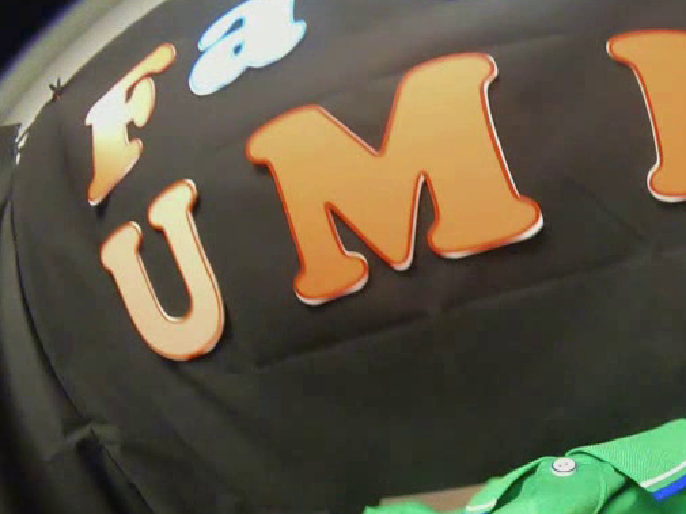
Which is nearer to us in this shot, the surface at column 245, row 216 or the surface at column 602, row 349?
Should be the surface at column 602, row 349.
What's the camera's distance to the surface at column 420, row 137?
The camera is 59.0 cm from the surface at column 420, row 137.
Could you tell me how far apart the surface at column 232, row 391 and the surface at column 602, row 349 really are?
Approximately 65.7 cm.
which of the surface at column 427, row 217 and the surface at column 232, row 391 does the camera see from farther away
It would be the surface at column 232, row 391.
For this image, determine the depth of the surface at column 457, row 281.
Roughly 59.4 cm.
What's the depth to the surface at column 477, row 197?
I'd say 56.9 cm.
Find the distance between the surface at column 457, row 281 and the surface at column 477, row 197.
The distance is about 13.7 cm.
